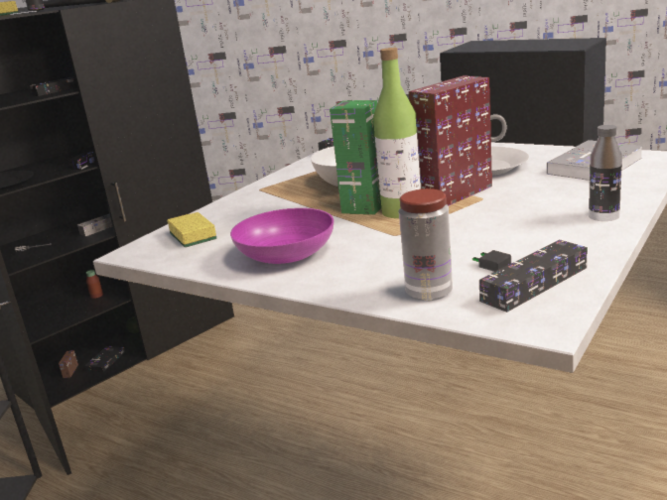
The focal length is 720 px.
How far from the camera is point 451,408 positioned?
2.318 metres

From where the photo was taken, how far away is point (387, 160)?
1288 millimetres

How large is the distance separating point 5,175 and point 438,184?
5.882 ft

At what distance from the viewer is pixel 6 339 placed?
100.25 inches

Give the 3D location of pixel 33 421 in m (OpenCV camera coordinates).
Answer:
(-1.041, 0.594, 2.549)

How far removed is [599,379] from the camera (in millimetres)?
2362

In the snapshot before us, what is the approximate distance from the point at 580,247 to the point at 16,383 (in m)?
2.271

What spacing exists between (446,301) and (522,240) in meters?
0.241

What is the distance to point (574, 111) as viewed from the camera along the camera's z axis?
269.1cm

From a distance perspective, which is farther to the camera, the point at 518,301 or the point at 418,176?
the point at 418,176

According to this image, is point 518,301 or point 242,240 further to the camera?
point 242,240

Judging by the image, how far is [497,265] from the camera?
1066 mm

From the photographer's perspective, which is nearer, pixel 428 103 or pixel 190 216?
pixel 428 103

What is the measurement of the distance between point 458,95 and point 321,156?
1.271ft

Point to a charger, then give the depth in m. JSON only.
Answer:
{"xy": [493, 260], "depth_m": 1.073}

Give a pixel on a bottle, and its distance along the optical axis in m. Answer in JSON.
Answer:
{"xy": [395, 138], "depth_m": 1.266}

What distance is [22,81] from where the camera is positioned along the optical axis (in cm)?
261.7

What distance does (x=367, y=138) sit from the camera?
51.19 inches

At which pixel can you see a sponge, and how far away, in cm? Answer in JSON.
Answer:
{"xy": [192, 229], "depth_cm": 131.6}

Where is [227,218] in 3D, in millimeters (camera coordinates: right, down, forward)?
(-209, -62, 1436)
